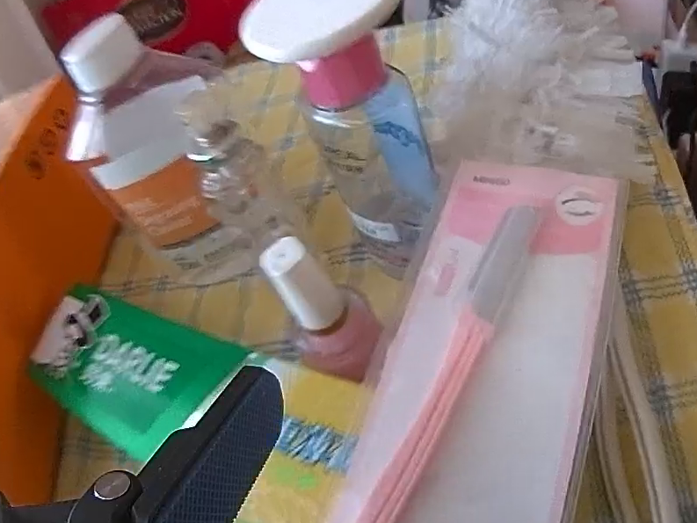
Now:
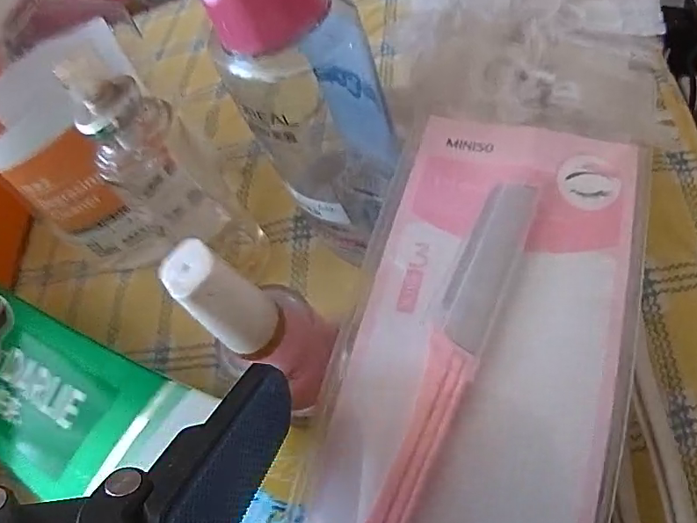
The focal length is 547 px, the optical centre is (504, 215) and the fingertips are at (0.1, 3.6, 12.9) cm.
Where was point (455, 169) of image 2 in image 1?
[479, 196]
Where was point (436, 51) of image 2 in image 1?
[465, 112]
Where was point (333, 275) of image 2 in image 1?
[382, 285]
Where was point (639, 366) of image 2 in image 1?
[621, 351]
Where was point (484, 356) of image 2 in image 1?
[496, 329]
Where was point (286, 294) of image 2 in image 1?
[350, 291]
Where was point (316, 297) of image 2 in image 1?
[372, 295]
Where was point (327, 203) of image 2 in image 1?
[383, 224]
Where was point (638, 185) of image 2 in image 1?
[616, 206]
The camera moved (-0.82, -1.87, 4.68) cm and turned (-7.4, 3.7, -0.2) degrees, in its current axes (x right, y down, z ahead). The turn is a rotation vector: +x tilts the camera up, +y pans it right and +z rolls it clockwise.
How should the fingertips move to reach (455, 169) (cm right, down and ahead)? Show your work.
Same point in image 1: (479, 196)
Lens distortion: small
With the camera's turn undone = (479, 196) rotated by (7.4, -3.7, 0.2) degrees = (443, 124)
Parallax in y = 124 - 169 = -45 px
Pixels from centre = 124 - 215 = -91 px
Depth = (focal length * move down - pixels from centre * move ahead) / parallax = (547 * (-1.87) - (-91) * 4.68) / (-45) = (-1022.89 - (-425.88)) / (-45) = -597.01 / (-45) = 13.3 cm
Right of the camera = (x - centre x) * depth / focal length = (455 - 504) * 13.3 / 547 = -1.2 cm
Down from the camera = (y - centre y) * depth / focal length = (169 - 215) * 13.3 / 547 = -1.1 cm
From the fingertips = (right, down, depth) - fingertips = (-1.2, -1.1, 13.3) - (0.1, 3.6, 12.9) = (-1.3, -4.7, 0.4) cm
If I closed now, would that point be between the fingertips? no
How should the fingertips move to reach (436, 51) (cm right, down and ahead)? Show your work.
Same point in image 1: (465, 112)
Lens distortion: too large to triangulate
Depth: about 16.3 cm
Right of the camera: about -2.1 cm
Down from the camera: about -5.1 cm
From the fingertips = (right, down, depth) - fingertips = (-2.1, -5.1, 16.3) - (0.1, 3.6, 12.9) = (-2.2, -8.7, 3.4) cm
If I closed now, would that point be between the fingertips? no
